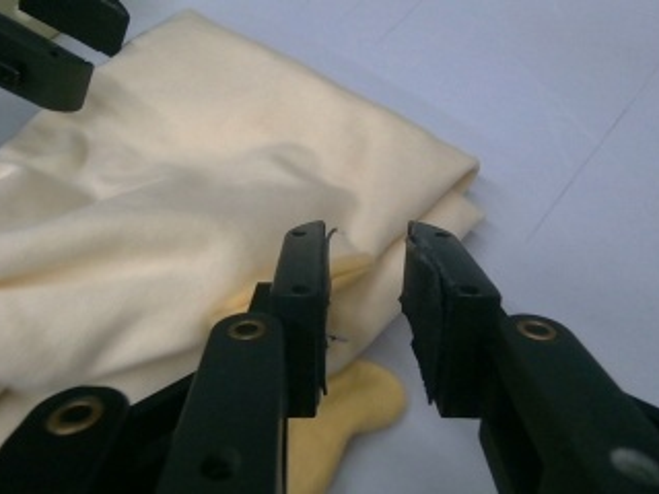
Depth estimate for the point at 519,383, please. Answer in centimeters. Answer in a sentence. Along the camera's viewing axis, the point at 519,383 is 6.3cm out.
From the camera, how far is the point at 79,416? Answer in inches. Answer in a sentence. The range from the camera to the point at 79,416 is 2.4in.
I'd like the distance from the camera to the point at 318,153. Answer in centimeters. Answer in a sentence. The point at 318,153 lies at roughly 17.6cm from the camera.
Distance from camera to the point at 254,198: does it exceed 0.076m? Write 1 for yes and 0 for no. 1
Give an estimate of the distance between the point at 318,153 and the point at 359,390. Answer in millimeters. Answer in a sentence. The Euclidean distance from the point at 318,153 to the point at 359,390 measures 90mm.
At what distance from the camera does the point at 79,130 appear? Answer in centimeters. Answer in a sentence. The range from the camera to the point at 79,130 is 19.2cm.
